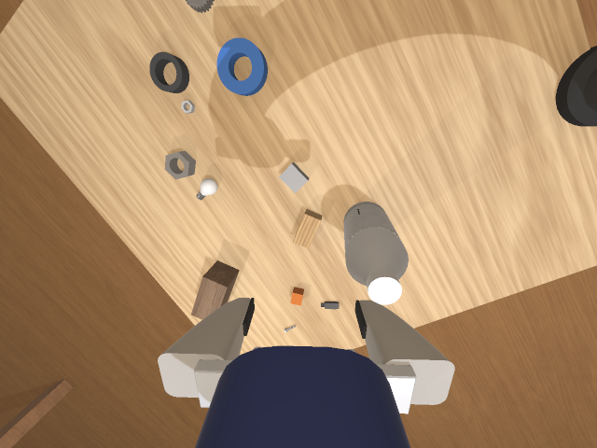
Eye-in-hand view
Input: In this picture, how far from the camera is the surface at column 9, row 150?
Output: Roughly 47.4 inches.
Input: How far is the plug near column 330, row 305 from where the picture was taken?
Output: Around 18.1 inches.
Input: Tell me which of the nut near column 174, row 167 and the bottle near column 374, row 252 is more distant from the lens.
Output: The nut, it's more distant.
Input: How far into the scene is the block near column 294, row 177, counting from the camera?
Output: Maybe 14.8 inches.
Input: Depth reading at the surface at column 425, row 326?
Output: Somewhere near 47.3 inches.
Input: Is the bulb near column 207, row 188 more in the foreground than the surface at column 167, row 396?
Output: Yes
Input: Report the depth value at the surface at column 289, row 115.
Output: It's roughly 14.3 inches from the lens.
